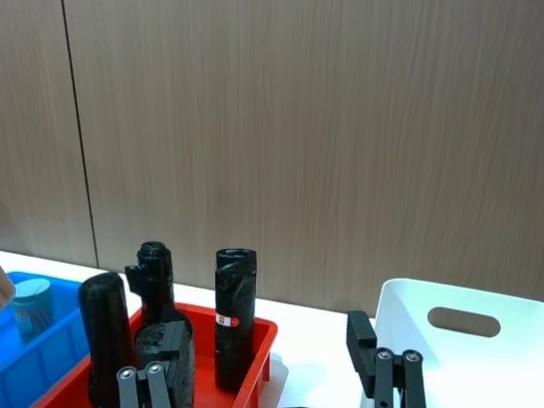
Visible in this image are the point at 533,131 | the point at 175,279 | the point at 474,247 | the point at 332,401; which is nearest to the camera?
the point at 332,401

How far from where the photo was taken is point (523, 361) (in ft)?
1.506

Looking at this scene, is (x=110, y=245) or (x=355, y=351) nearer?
(x=355, y=351)

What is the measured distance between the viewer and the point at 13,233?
76.6 cm

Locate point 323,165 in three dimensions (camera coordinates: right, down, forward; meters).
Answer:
(0.073, -0.055, 0.563)

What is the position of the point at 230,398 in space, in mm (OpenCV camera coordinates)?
(-47, 221, 440)

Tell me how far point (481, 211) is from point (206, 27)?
1.481ft

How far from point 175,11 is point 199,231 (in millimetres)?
336

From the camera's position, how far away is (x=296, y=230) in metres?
0.604

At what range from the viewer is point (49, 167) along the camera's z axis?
693 millimetres

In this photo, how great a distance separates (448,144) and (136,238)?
0.519 meters

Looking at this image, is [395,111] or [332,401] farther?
[395,111]

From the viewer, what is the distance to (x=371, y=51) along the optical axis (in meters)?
0.503

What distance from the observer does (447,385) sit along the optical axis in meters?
0.473

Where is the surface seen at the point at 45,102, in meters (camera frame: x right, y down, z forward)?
(-0.388, -0.173, 0.654)

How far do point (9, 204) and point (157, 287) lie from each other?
1.628 ft

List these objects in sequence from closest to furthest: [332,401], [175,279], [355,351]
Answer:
1. [355,351]
2. [332,401]
3. [175,279]

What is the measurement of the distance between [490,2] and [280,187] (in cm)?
34.3

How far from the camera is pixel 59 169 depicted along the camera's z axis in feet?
2.263

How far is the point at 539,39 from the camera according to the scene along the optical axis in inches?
17.82

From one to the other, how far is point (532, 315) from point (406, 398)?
1.354 feet

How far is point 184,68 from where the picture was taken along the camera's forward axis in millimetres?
576

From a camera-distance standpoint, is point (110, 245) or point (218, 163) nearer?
point (218, 163)
